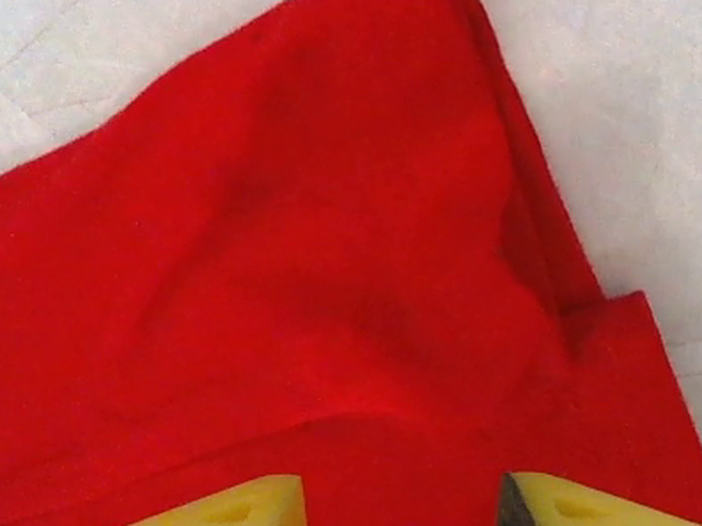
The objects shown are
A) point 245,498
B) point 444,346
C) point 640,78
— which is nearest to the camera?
point 245,498

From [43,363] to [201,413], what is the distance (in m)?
0.05

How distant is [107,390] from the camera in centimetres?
19.6

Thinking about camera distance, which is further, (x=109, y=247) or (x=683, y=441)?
(x=109, y=247)

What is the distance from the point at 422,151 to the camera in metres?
0.16

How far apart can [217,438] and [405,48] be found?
0.368 ft

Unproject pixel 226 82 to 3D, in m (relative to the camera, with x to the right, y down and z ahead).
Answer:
(-0.030, -0.044, 0.168)

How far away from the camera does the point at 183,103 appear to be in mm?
173

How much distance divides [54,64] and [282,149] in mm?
72

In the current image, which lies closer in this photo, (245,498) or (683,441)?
(245,498)

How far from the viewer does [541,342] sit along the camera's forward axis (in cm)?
15.8

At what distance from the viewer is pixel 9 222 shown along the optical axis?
0.641 ft

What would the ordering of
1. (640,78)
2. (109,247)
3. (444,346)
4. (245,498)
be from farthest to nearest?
(109,247) → (444,346) → (640,78) → (245,498)

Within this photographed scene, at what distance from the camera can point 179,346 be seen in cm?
18.7

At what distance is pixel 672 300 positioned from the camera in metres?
0.15

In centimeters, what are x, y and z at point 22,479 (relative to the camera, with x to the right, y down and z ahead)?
(-9.7, 6.4, 21.1)

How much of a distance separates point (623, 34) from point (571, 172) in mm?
31

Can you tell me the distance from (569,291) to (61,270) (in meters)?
0.14

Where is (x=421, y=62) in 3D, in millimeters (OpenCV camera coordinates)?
(16, -46, 157)

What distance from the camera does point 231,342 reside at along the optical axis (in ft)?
0.60

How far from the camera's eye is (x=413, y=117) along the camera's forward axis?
0.16 meters

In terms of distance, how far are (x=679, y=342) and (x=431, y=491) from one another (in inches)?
2.79
